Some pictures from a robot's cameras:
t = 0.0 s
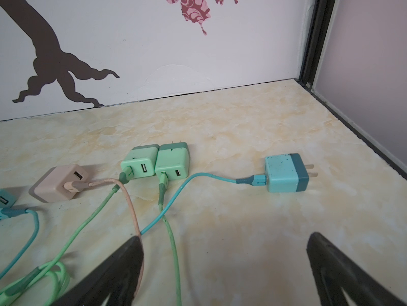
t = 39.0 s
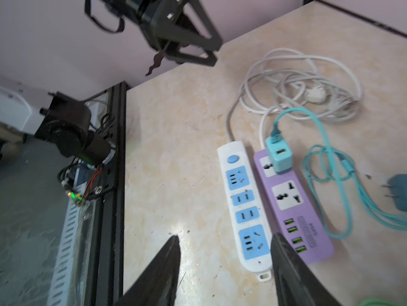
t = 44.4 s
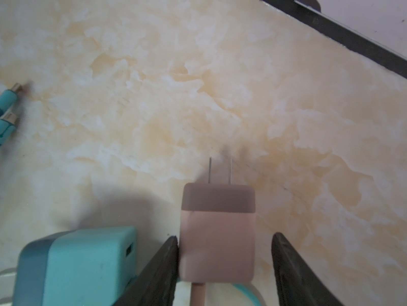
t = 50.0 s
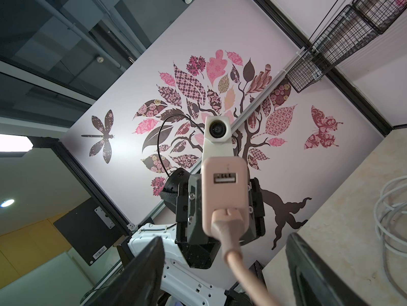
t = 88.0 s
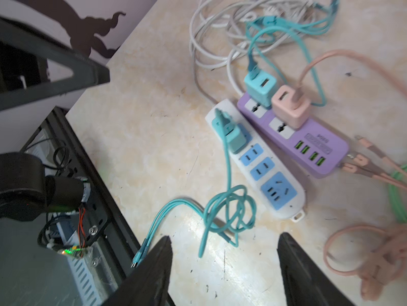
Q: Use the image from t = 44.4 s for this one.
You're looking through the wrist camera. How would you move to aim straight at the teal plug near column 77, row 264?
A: Left: 74 millimetres; down: 3 millimetres.
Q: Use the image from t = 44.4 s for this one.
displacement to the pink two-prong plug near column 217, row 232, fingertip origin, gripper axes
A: Left: 3 millimetres; up: 5 millimetres; forward: 2 millimetres.
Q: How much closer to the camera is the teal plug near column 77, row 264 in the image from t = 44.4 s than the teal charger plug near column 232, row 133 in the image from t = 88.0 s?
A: 124 millimetres.
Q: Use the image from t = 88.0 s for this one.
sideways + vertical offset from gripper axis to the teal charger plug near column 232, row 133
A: Right: 12 millimetres; up: 4 millimetres.
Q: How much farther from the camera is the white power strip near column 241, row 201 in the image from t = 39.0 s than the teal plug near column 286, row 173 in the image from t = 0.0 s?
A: 59 millimetres.
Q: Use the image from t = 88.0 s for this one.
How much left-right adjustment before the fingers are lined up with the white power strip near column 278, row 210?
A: Right: 69 millimetres.
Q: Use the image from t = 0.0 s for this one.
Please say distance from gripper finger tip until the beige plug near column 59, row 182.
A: About 232 millimetres.
